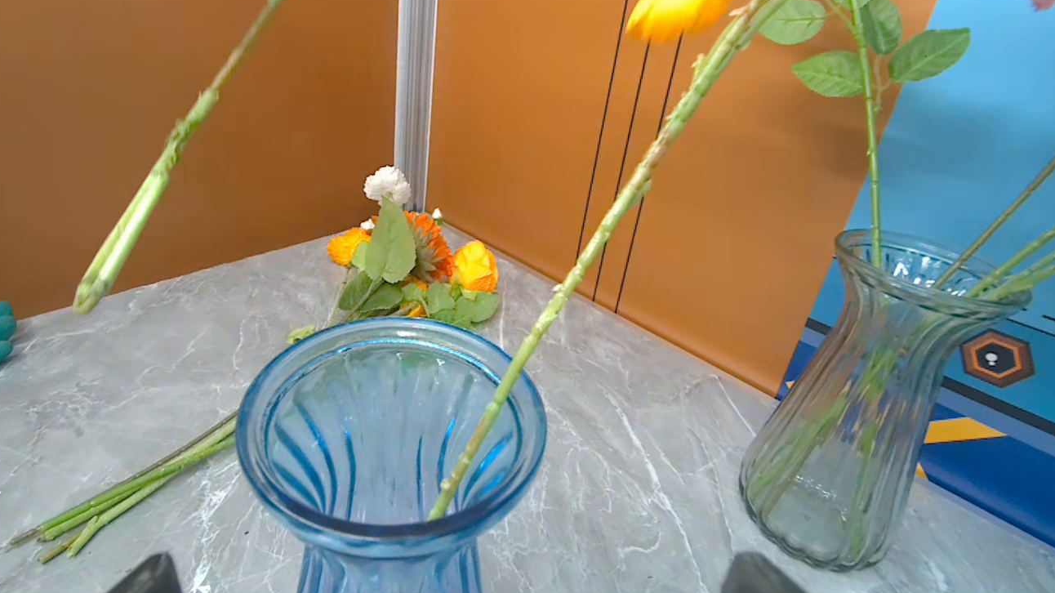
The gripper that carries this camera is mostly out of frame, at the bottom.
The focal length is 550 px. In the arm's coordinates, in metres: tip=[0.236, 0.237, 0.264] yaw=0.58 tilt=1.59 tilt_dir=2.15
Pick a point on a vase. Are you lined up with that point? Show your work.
Vase: pixel (833, 453)
Spot straight below the gripper: below the picture
Gap right in the picture ~ 0.279 m
Gap up in the picture ~ 0.236 m
Picture right, in the arm's axes = (cos(yaw), sin(yaw)) = (cos(0.58), sin(0.58)) = (0.836, 0.548)
Picture up, in the arm's axes = (-sin(yaw), cos(yaw)) = (-0.548, 0.836)
Move = gap right * picture right + gap up * picture up = 0.279 * (0.836, 0.548) + 0.236 * (-0.548, 0.836) = (0.104, 0.350) m
Target = tip + move = (0.236, 0.237) + (0.104, 0.350) = (0.340, 0.587) m
Length of the move = sqrt(0.104**2 + 0.350**2) = 0.365 m
Lined up (within 0.02 m)? 0.365 >= 0.02, so no
